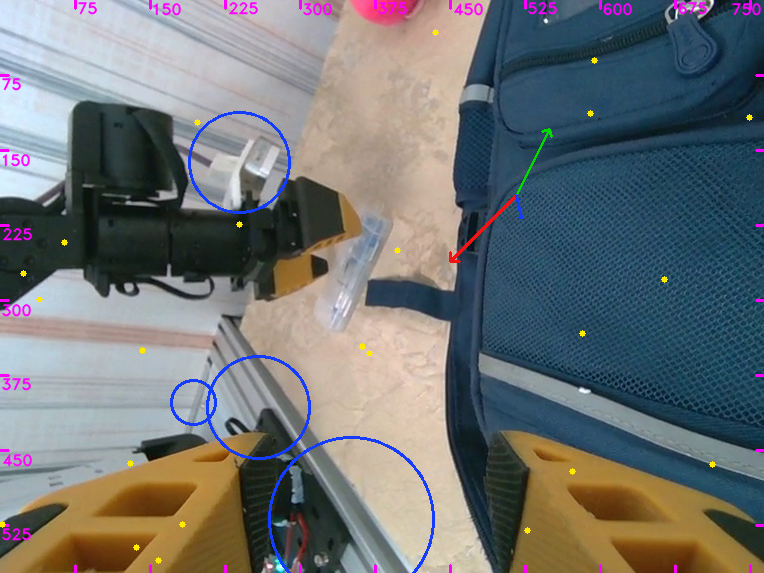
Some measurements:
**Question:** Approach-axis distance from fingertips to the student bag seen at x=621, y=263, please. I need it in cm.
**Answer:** 10.1

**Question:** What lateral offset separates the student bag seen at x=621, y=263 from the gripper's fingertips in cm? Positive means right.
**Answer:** +9.3

